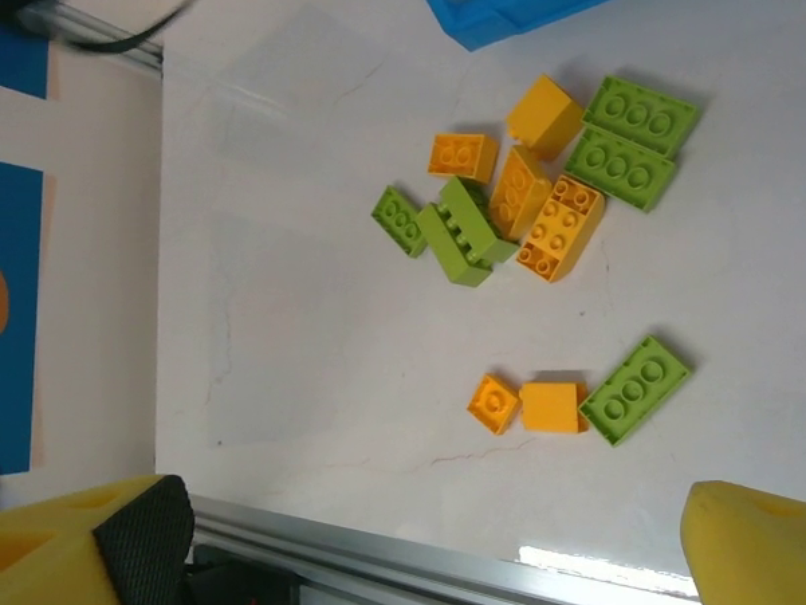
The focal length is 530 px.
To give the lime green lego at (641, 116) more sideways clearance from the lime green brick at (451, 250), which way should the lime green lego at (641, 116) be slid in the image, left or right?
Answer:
right
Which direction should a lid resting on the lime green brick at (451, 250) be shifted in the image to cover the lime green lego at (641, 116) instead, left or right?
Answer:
right
